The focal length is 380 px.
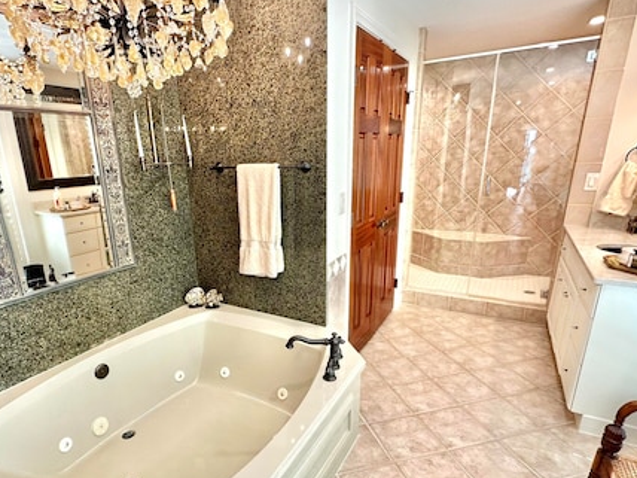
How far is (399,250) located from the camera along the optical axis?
363cm

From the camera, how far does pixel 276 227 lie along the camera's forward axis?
215cm

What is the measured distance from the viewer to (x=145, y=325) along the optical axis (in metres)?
2.14

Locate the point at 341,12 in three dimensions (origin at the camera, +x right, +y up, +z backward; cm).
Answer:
(9, 111, -205)

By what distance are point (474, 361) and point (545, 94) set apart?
2766mm

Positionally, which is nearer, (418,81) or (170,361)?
(170,361)

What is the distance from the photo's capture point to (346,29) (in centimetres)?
211

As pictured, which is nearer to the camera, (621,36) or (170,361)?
(170,361)

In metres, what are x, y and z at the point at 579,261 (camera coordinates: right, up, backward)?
(1.50, -0.16, -2.40)

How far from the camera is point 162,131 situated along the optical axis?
2.24 m

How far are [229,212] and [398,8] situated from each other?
1.81 m

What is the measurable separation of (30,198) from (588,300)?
109 inches

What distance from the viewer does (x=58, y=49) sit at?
3.48ft

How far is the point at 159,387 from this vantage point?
2.00 m

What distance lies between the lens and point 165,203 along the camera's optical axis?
228 centimetres

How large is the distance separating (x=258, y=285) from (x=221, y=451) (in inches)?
39.6

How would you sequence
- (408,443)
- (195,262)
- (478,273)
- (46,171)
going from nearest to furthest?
(46,171), (408,443), (195,262), (478,273)

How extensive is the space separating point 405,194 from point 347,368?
2127 mm

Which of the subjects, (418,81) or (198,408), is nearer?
(198,408)

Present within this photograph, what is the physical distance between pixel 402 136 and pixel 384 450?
2378 millimetres

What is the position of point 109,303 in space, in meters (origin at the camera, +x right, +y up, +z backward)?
(-1.17, -0.36, -1.95)

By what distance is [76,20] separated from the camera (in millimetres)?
1024

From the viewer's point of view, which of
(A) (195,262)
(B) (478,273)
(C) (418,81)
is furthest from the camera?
(B) (478,273)
